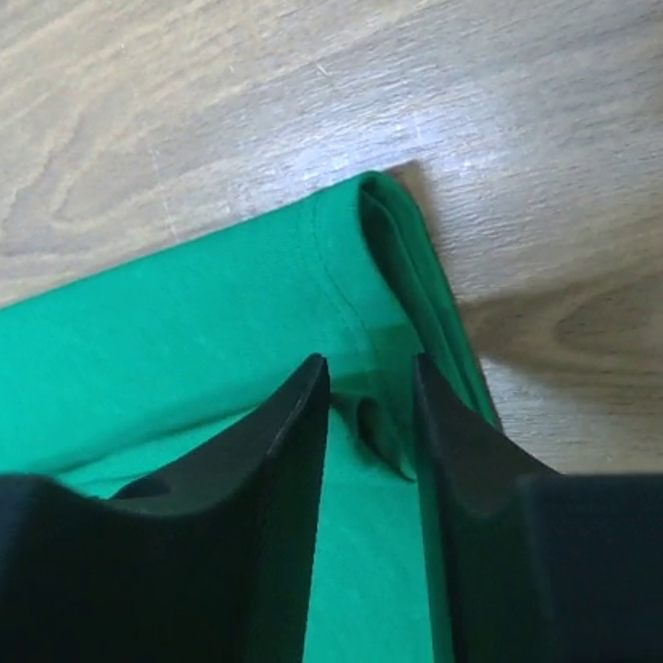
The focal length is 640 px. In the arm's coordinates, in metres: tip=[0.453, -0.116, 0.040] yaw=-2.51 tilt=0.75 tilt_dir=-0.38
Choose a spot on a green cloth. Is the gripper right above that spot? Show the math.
Green cloth: pixel (87, 385)
Going straight down, the gripper lands at: (390, 352)
Gap right in the image ≈ -0.124 m
Gap up in the image ≈ -0.033 m
Image right, in the arm's axes = (cos(yaw), sin(yaw)) = (cos(-2.51), sin(-2.51)) = (-0.807, -0.590)
Image up, in the arm's axes = (-sin(yaw), cos(yaw)) = (0.590, -0.807)
Move = gap right × image right + gap up × image up = -0.124 × (-0.807, -0.590) + (-0.033) × (0.590, -0.807) = (0.081, 0.100) m
New position = tip + move = (0.453, -0.116) + (0.081, 0.100) = (0.534, -0.016) m
Length of the move = √(0.081² + 0.100²) = 0.129 m
Lined up (within 0.02 m)? 0.129 ≥ 0.02, so no
